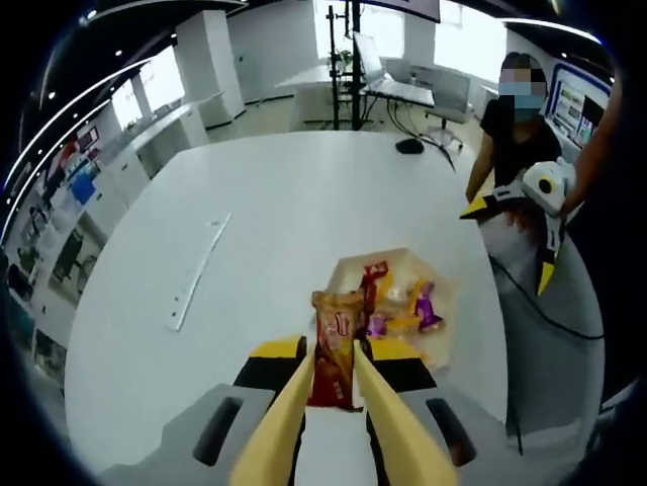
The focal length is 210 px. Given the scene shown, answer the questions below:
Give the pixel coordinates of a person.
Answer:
[516, 122]

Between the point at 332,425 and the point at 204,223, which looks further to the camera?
the point at 204,223

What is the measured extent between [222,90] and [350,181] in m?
3.938

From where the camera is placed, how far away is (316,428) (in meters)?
0.208

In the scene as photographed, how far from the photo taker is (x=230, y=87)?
2.863 meters

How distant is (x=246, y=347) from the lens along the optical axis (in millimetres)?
284

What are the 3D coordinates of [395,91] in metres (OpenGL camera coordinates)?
(0.242, 0.587, -0.636)

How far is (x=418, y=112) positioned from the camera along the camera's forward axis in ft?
9.225

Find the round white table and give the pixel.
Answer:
[263,192]

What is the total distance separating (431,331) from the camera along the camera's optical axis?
273 mm

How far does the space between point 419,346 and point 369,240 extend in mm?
208

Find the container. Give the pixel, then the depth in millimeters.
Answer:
(350, 267), 342 millimeters

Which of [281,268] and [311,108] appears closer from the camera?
[281,268]

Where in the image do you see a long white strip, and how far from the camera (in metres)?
[201, 268], 0.378 metres

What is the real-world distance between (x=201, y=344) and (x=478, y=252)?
0.541 meters

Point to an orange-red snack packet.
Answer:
[337, 322]

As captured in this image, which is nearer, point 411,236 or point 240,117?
point 411,236

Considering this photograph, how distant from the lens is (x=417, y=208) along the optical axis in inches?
17.21

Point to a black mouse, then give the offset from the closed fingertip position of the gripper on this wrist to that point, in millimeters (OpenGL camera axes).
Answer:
(409, 146), offset (243, 357, -457)

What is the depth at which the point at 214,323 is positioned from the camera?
0.308 metres

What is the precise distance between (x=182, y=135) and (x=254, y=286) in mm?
2825

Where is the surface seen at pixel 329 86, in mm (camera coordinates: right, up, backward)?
(-31, 1490, -1606)

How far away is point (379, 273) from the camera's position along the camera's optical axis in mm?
325
